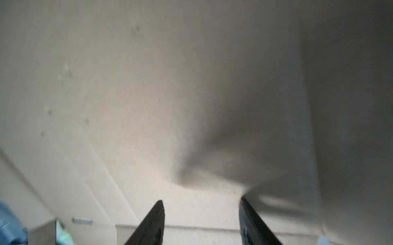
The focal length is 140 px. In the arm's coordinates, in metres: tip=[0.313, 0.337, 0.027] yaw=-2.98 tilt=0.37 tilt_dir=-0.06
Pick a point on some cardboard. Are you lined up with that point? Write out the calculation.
Cardboard: pixel (148, 85)
Spot straight below the gripper: (203, 194)
Gap right in the picture ~ -0.034 m
Gap up in the picture ~ 0.073 m
Picture right, in the arm's axes = (cos(yaw), sin(yaw)) = (cos(-2.98), sin(-2.98)) = (-0.987, -0.161)
Picture up, in the arm's axes = (-sin(yaw), cos(yaw)) = (0.161, -0.987)
Move = gap right * picture right + gap up * picture up = -0.034 * (-0.987, -0.161) + 0.073 * (0.161, -0.987) = (0.045, -0.067) m
Target = tip + move = (0.313, 0.337) + (0.045, -0.067) = (0.358, 0.270) m
Length of the move = sqrt(0.045**2 + (-0.067)**2) = 0.081 m
Lined up (within 0.02 m)? 0.081 >= 0.02, so no
